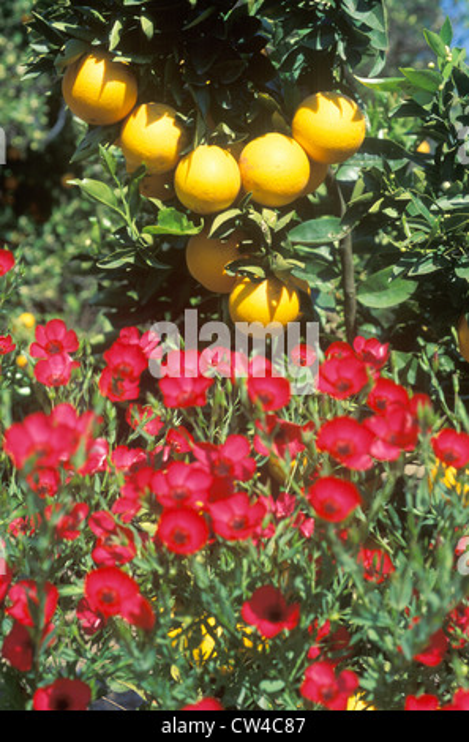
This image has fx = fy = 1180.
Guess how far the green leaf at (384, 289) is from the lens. The green leaf at (384, 289) lies at roughly 1.27 metres from the camera.
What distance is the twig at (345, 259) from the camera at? The distance between the lens and the twig at (345, 259) is 1.30 metres.
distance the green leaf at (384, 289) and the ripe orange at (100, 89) Measured point to point, the green leaf at (384, 289) and the ripe orange at (100, 89) are 0.37 metres apart.
